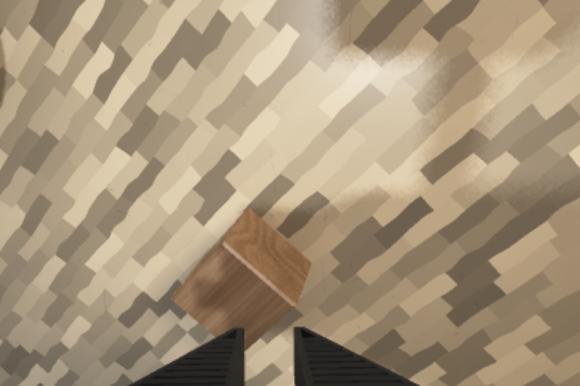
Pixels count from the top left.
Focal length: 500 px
In the gripper's own frame, what is the left/right and up/down move toward the cube? -> 0.010m left, then 0.002m up
do i go right to grab the spot at (67, 193)? -> No
tell me up or down in the wrist image to point at the spot at (67, 193) -> Up
how far ahead along the gripper direction is the cube -> 0.056m
Moving forward 0.067m along where it's aimed, does the hand stay short of the spot at (67, 193)? -> Yes
